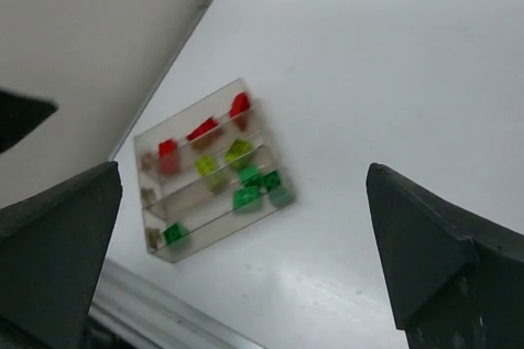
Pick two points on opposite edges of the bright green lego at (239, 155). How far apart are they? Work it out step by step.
Real size ≈ 5.1 cm
Opposite edges: (231, 168), (248, 142)
Apparent size = sqrt((248 - 231)^2 + (168 - 142)^2) = 31 px
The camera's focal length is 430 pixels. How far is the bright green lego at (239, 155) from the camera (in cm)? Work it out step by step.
Distance = focal length * real size / apparent size = 430 * 5.1 / 31 = 70.7 cm
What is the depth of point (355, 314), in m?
0.527
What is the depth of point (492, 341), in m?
0.069
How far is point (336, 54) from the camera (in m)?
0.772
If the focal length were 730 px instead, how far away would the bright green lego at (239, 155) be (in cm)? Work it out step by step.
Distance = focal length * real size / apparent size = 730 * 5.1 / 31 = 120.1 cm
